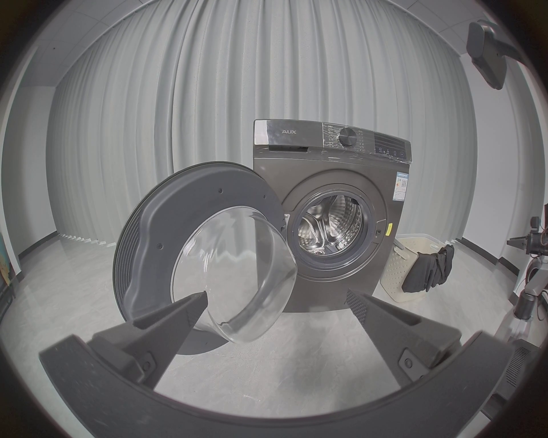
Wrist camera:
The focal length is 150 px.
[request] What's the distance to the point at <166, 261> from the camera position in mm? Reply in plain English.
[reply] The depth of the point at <166, 261> is 181 millimeters.
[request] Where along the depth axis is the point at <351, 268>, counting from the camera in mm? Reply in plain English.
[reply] The point at <351, 268> is at a depth of 580 millimeters.
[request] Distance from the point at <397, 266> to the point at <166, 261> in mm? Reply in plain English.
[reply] The 3D distance between the point at <166, 261> and the point at <397, 266> comes to 1021 millimeters.
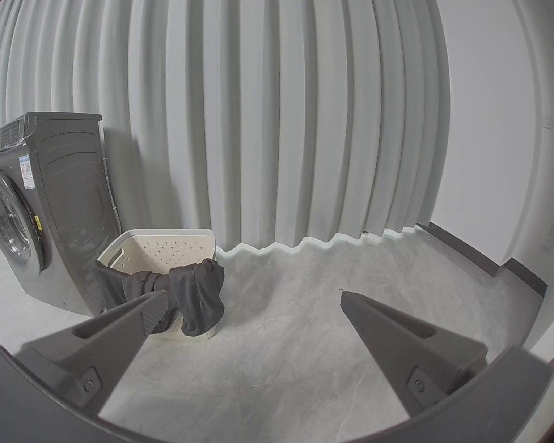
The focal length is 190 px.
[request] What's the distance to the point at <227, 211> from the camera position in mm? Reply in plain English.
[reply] The depth of the point at <227, 211> is 994 millimeters.
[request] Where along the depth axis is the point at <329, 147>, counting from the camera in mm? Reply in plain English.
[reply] The point at <329, 147> is at a depth of 1003 millimeters.
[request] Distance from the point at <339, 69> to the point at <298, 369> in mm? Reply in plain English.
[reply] The 3D distance between the point at <298, 369> and the point at <339, 69> comes to 1344 millimeters.
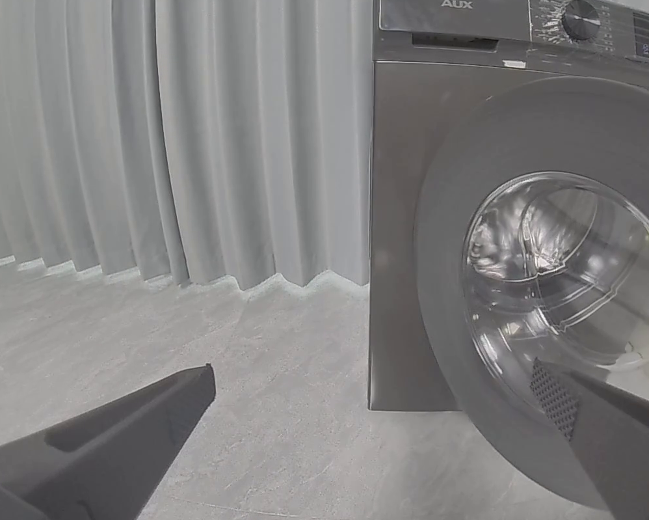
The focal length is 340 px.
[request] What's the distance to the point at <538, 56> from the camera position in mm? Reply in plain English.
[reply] The depth of the point at <538, 56> is 353 millimeters.
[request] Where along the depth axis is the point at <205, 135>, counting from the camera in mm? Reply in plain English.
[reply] The point at <205, 135> is at a depth of 1011 millimeters.
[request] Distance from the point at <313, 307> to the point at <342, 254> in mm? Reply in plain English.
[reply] The 3D distance between the point at <342, 254> and the point at <313, 307> comes to 201 millimeters.
